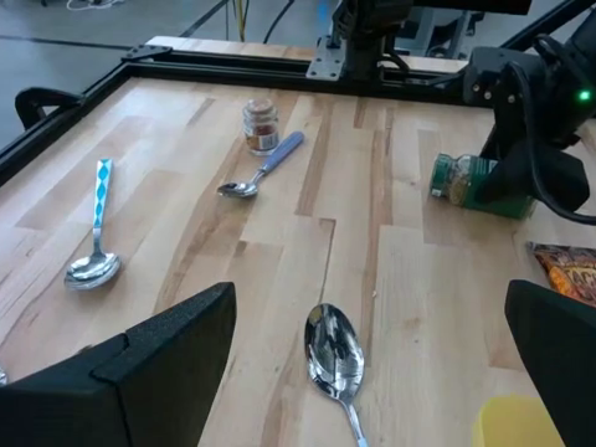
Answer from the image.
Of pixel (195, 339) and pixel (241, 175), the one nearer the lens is pixel (195, 339).
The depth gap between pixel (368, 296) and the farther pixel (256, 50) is 0.379 m.
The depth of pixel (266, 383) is 0.285 m.
